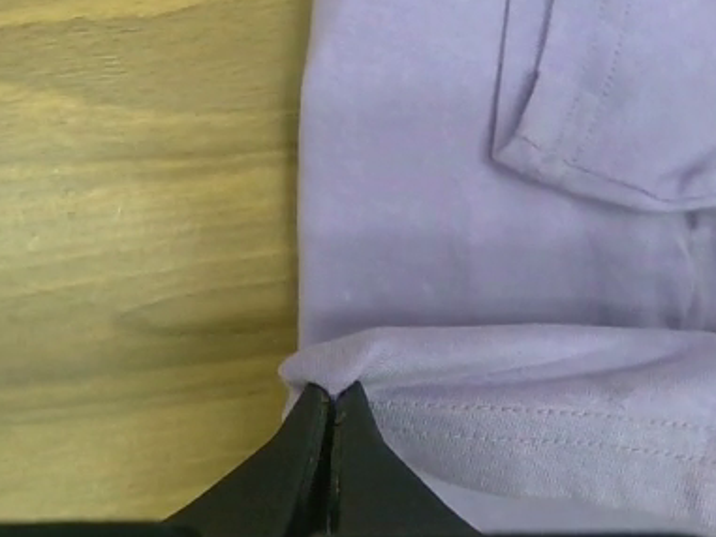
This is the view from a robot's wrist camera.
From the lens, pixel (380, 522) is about 8 cm away.
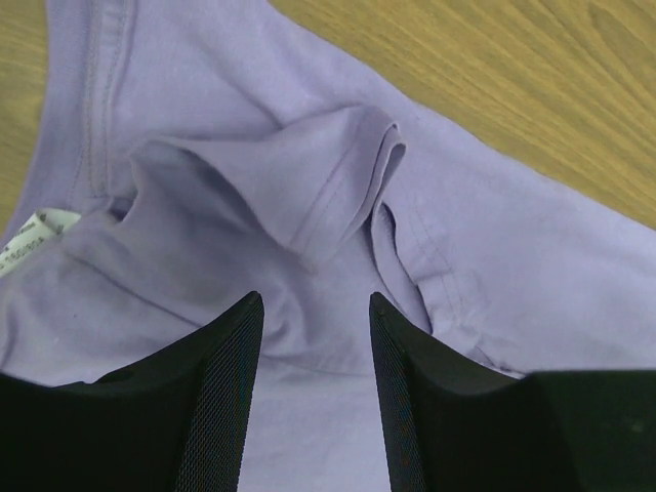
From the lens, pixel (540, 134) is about 22 cm away.
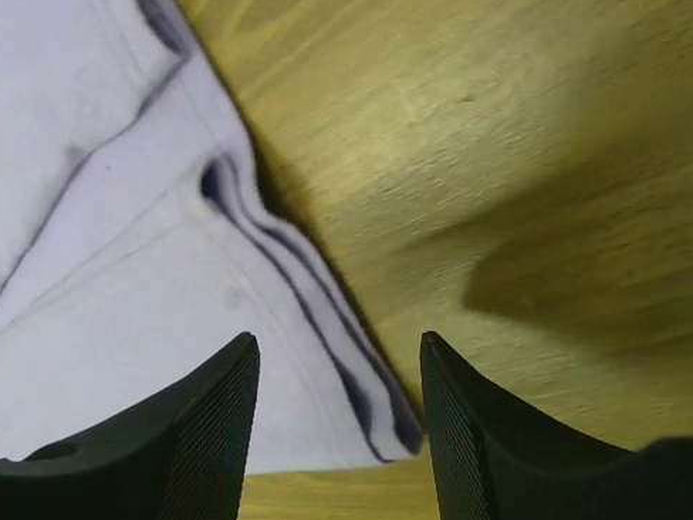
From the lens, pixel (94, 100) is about 21 cm away.
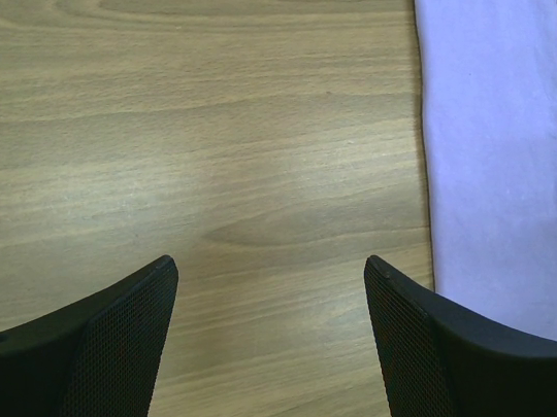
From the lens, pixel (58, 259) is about 23 cm away.
